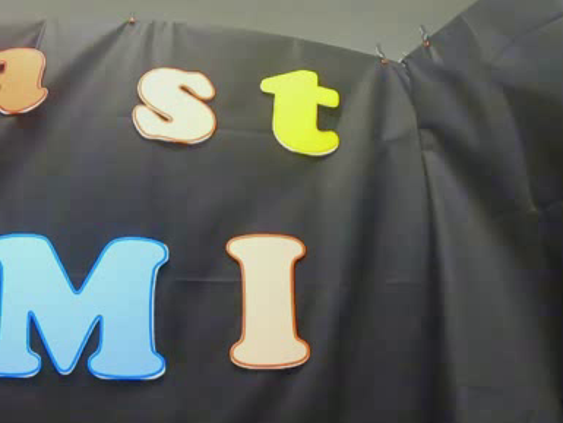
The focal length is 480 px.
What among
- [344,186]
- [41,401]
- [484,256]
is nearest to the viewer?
[41,401]

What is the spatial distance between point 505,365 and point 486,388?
0.197ft

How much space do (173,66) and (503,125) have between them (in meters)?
0.781

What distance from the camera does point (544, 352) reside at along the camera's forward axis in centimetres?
68.8

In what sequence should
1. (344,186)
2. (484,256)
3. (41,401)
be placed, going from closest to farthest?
1. (41,401)
2. (484,256)
3. (344,186)

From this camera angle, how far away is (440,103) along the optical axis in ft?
3.898

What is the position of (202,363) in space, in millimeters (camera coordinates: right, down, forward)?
(-149, 329, 848)

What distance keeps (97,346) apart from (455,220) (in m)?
0.812

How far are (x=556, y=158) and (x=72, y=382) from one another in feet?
3.481

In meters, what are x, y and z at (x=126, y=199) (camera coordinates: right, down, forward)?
(-0.317, -0.036, 0.947)

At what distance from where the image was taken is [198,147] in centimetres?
105.3

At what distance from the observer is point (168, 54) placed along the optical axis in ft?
3.715

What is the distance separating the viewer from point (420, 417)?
0.856m

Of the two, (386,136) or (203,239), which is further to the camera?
(386,136)

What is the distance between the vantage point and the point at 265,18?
4.667 feet

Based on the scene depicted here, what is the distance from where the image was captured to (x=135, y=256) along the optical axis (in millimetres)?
901

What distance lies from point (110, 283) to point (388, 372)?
0.607 metres

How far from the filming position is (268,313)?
0.920 m

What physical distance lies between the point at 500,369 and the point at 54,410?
33.10 inches

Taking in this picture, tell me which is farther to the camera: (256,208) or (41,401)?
(256,208)

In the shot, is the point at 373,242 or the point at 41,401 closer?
the point at 41,401

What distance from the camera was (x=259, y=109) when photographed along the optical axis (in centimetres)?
115.3

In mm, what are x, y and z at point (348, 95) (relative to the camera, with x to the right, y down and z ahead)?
(192, -368, 1264)
